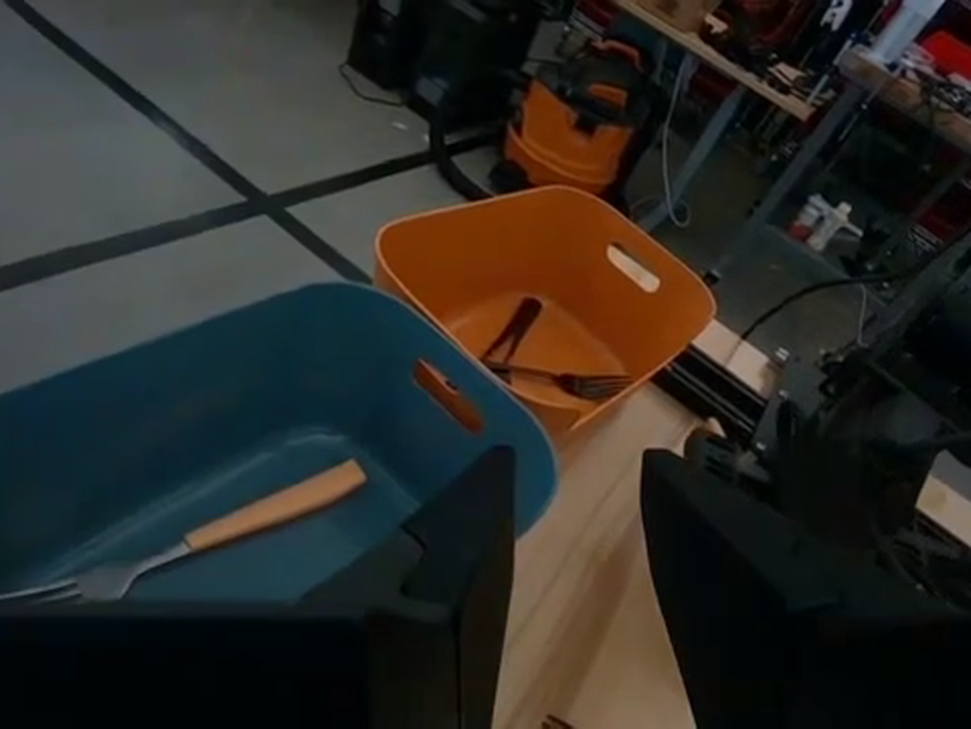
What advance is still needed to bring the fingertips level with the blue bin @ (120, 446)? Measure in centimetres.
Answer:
Still 19.3 centimetres.
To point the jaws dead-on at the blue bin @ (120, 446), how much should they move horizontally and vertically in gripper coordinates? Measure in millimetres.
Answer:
Move the gripper 214 millimetres left and 90 millimetres down.
